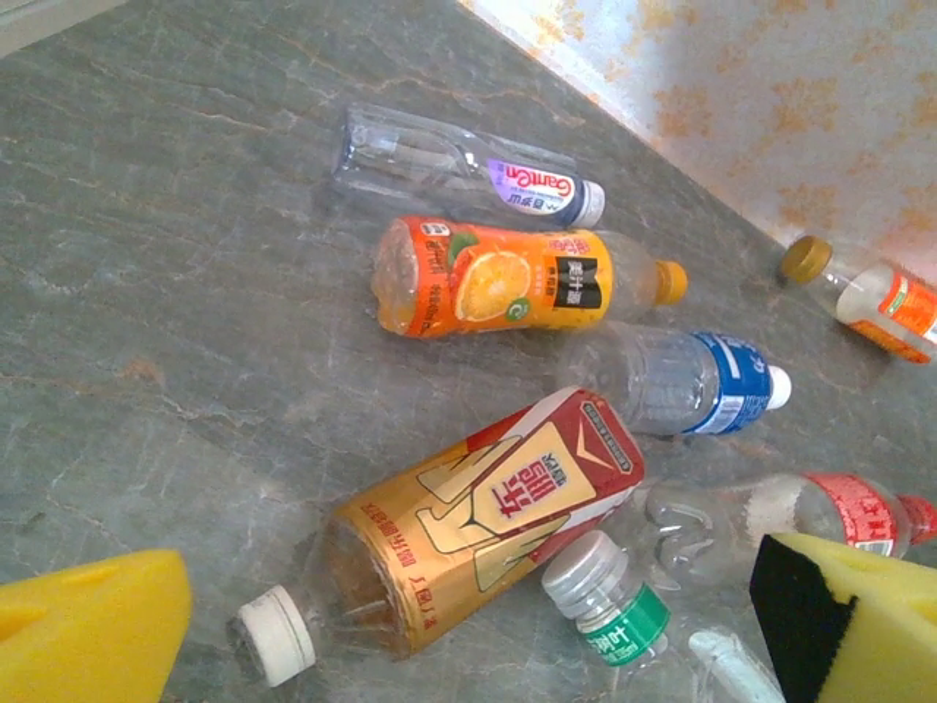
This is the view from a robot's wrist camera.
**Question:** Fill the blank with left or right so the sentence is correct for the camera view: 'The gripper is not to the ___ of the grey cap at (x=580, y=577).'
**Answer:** Right.

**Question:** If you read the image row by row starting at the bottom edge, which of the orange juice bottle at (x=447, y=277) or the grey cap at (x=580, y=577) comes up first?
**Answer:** The grey cap.

